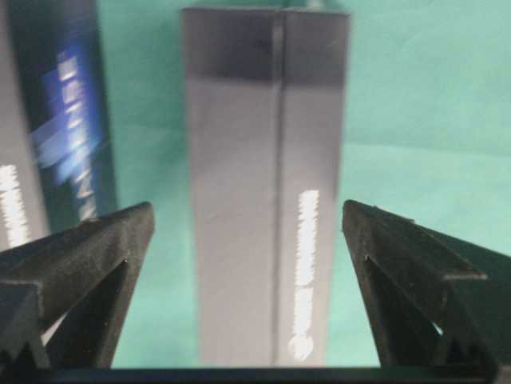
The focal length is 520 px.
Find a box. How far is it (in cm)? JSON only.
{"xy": [265, 68], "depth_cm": 16.8}
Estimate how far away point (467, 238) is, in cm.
28.2
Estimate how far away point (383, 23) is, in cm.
24.2
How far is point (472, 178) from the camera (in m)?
0.268
